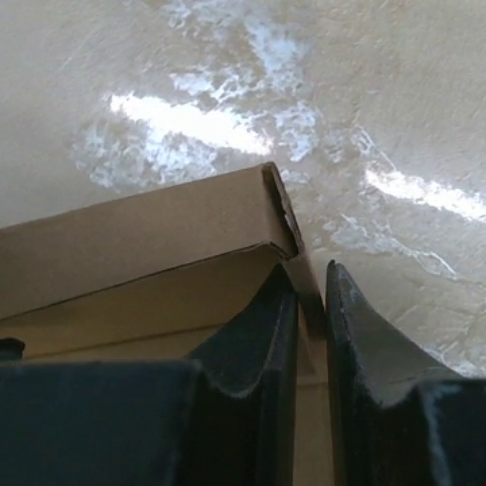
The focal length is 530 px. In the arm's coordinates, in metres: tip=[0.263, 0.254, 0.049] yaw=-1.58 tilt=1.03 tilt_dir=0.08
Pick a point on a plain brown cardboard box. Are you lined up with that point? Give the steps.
Plain brown cardboard box: pixel (131, 277)
Where the gripper would land, going straight down: (312, 275)
Error right in the image ≈ -0.030 m
Error up in the image ≈ -0.001 m
Image right, in the arm's axes = (cos(yaw), sin(yaw)) = (cos(-1.58), sin(-1.58)) = (-0.009, -1.000)
Image up, in the arm's axes = (-sin(yaw), cos(yaw)) = (1.000, -0.009)
Move = error right * image right + error up * image up = -0.030 * (-0.009, -1.000) + (-0.001) * (1.000, -0.009) = (-0.001, 0.030) m
New position = tip + move = (0.263, 0.254) + (-0.001, 0.030) = (0.262, 0.284) m
Length of the move = sqrt((-0.001)^2 + 0.030^2) = 0.030 m
Lined up (within 0.02 m)? 0.030 >= 0.02, so no
